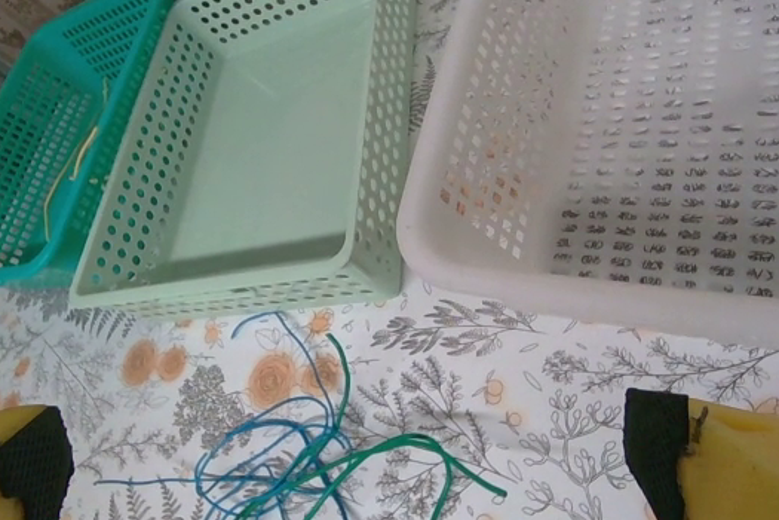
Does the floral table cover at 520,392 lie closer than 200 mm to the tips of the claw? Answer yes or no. no
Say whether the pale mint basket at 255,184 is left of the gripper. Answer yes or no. yes
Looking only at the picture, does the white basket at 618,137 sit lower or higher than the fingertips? higher
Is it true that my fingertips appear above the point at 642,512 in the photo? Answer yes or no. yes
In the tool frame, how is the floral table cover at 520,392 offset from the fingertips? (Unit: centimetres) 9.8 cm right, 15.6 cm down and 17.6 cm forward
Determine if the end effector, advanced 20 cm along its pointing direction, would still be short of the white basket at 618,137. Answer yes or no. yes
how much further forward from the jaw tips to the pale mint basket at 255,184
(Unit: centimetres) 40.9 cm
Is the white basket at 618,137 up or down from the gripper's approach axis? down
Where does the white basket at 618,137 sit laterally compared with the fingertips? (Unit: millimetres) 170 mm right
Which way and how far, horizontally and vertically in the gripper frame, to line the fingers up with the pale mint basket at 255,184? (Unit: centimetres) 7.7 cm left and 12.9 cm down
